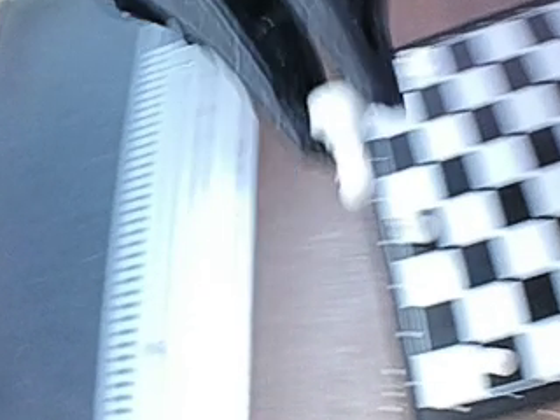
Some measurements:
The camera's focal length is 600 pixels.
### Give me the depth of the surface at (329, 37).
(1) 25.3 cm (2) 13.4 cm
2

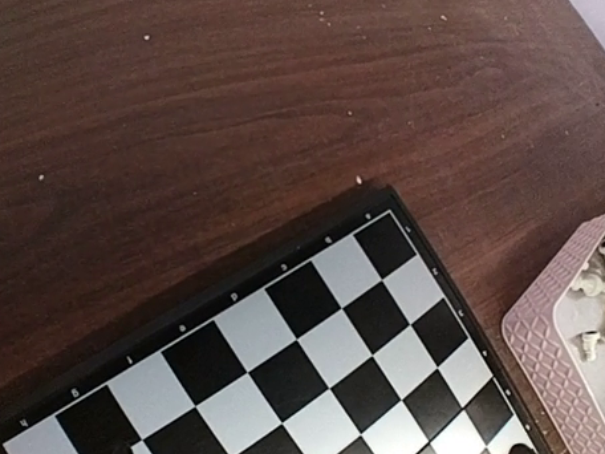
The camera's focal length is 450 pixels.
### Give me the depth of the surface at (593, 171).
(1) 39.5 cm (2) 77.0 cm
1

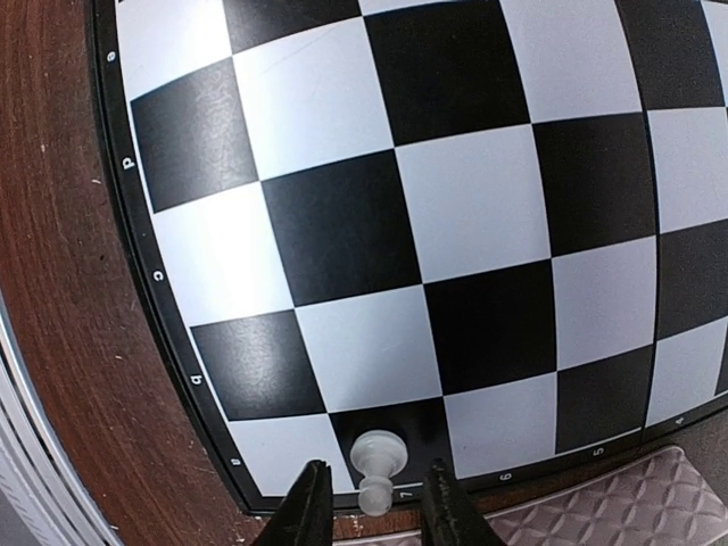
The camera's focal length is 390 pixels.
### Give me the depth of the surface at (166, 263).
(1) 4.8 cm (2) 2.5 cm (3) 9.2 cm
3

